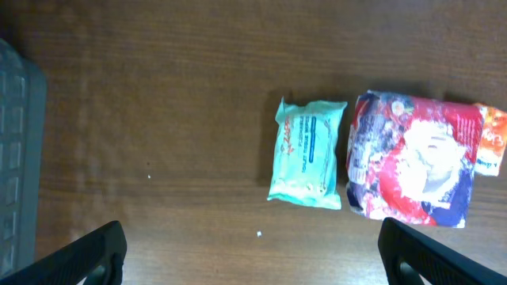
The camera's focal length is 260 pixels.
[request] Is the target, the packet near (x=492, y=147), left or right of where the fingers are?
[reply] right
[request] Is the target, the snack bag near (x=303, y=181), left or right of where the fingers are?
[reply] right
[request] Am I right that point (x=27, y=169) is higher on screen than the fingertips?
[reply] yes
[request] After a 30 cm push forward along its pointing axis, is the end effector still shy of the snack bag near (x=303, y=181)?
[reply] no
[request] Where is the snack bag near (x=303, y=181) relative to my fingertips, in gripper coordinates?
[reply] 54 mm to the right, 89 mm down, 163 mm forward
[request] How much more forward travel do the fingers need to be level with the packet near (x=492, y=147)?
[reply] 189 mm
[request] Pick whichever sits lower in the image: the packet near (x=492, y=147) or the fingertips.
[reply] the fingertips
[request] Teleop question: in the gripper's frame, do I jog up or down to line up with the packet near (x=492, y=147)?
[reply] down
